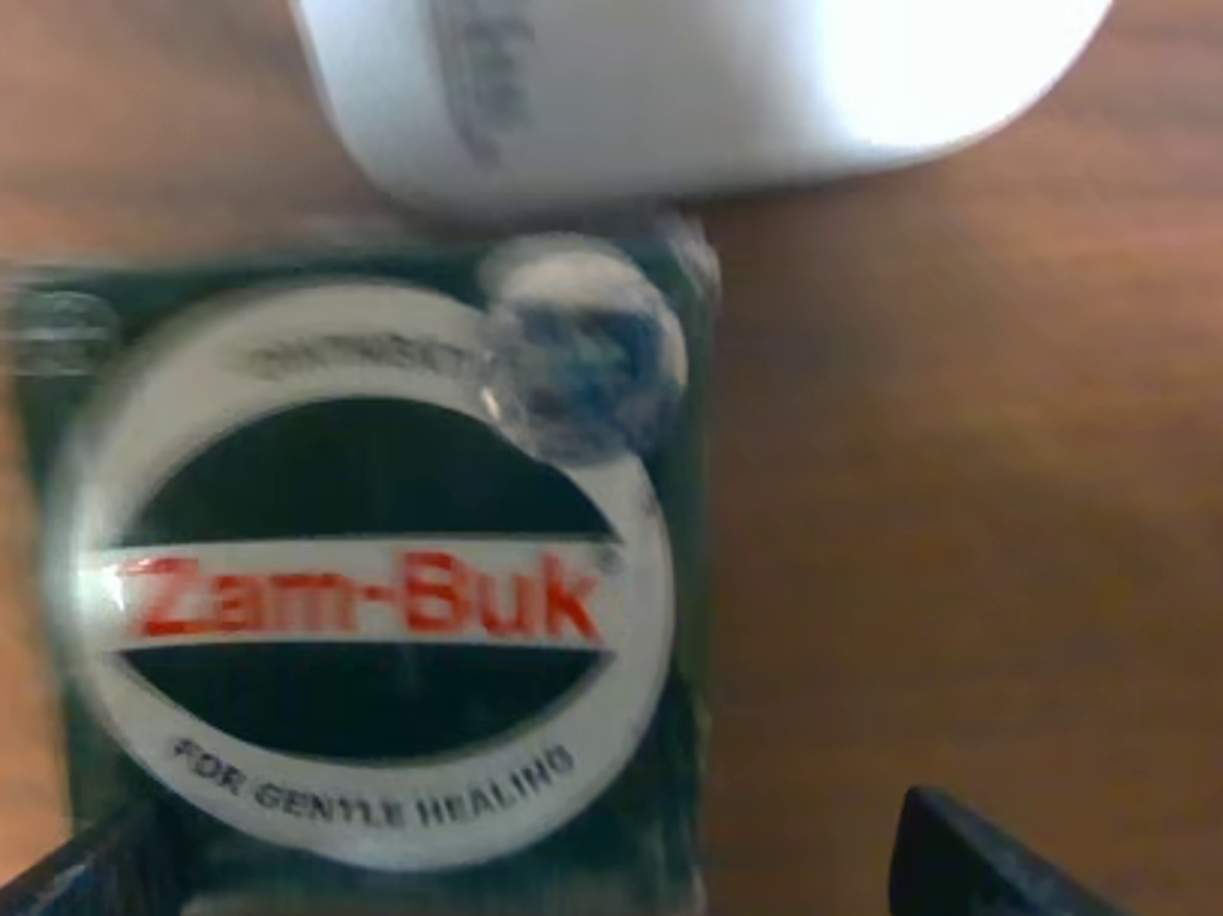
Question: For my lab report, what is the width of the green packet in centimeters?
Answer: About 6.3 centimeters

